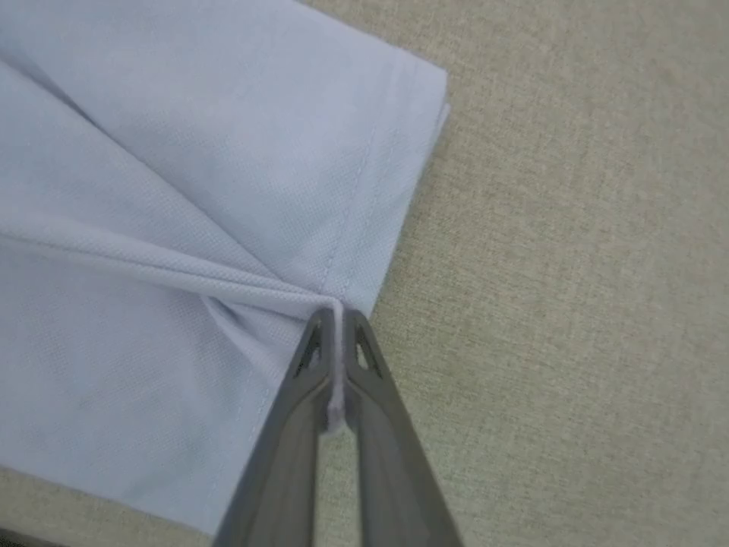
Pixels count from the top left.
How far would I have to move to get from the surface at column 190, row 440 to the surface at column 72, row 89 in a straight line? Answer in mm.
approximately 112mm
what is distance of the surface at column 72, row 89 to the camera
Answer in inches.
approximately 4.3in
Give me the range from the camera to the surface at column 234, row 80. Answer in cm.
approximately 11.8cm
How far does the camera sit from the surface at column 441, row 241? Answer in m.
approximately 0.135m
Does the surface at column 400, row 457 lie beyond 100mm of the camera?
no
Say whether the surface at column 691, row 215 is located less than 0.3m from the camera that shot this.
yes
